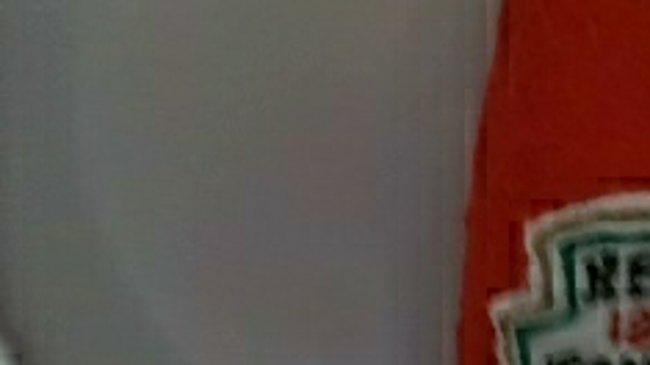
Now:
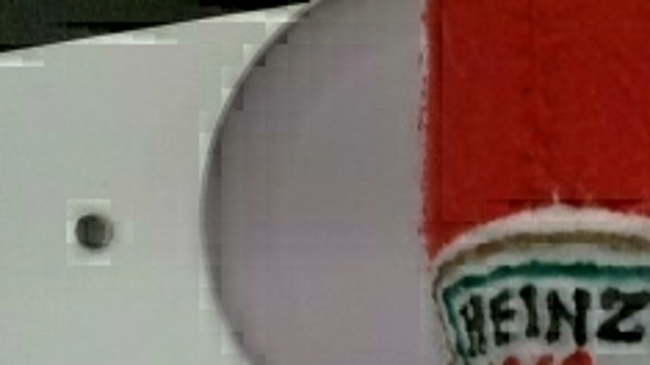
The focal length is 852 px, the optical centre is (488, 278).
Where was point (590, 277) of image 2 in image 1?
moved
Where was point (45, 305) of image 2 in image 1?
out of view
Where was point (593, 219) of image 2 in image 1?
moved
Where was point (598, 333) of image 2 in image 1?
moved
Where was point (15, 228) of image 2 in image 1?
out of view
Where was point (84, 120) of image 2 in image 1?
out of view
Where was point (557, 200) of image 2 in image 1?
moved
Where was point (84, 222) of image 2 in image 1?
out of view
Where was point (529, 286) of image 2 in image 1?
moved
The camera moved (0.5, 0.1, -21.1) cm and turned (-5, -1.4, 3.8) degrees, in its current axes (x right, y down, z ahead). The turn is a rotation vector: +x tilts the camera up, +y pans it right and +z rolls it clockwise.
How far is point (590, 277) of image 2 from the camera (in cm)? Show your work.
Same point in image 1: it moved, so can't triangulate
Depth ≈ 12.8 cm
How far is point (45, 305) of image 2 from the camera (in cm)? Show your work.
Same point in image 1: out of view, so can't triangulate
Depth ≈ 40.6 cm
